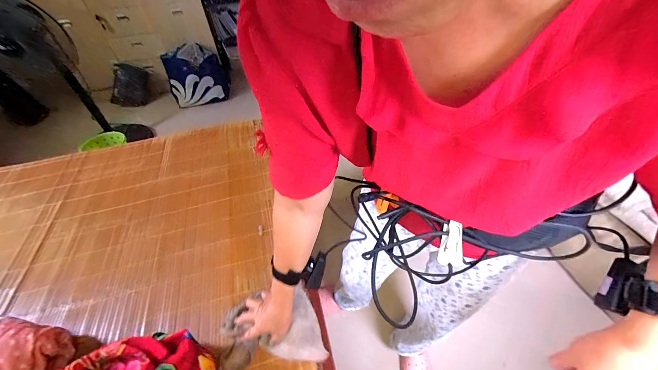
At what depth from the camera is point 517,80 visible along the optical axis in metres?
0.189

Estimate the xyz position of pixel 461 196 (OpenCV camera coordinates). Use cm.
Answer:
(13.9, 1.2, 29.0)

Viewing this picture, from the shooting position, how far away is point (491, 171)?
0.825ft

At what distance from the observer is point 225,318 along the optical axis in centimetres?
62.1

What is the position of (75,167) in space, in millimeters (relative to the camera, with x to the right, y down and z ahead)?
(-935, -64, 1022)

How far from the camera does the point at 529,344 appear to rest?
0.994m

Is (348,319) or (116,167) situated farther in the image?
(348,319)

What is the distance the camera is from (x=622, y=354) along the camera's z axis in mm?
304

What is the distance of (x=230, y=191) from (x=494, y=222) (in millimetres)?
796

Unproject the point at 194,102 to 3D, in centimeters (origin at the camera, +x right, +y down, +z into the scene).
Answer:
(-102.0, -62.7, 209.7)

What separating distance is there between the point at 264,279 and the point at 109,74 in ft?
7.393

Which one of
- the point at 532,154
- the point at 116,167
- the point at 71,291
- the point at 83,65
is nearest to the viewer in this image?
the point at 532,154

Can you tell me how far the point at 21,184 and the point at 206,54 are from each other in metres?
1.622

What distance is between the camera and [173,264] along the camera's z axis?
728 millimetres

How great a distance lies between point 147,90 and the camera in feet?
7.295

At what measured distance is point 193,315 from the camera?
2.120 feet

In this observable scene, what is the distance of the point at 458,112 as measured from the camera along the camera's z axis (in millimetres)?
218

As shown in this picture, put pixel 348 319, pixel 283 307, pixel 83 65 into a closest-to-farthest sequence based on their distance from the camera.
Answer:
pixel 283 307
pixel 348 319
pixel 83 65

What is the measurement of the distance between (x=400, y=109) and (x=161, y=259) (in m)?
0.762

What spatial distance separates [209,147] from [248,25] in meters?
0.883

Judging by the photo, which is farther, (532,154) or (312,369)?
(312,369)

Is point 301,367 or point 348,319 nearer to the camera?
point 301,367

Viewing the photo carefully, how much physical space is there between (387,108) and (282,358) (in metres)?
0.556
